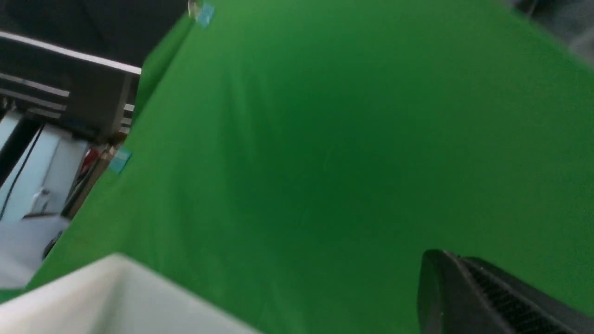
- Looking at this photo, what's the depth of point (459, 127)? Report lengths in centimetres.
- ~49.5 centimetres
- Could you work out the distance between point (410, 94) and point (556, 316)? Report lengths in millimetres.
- ~439 millimetres
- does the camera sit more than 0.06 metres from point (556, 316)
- Yep
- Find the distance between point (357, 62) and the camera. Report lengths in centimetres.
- ~50.7 centimetres
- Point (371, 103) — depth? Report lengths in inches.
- ~19.9 inches
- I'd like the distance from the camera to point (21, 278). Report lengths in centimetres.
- ~71.6 centimetres
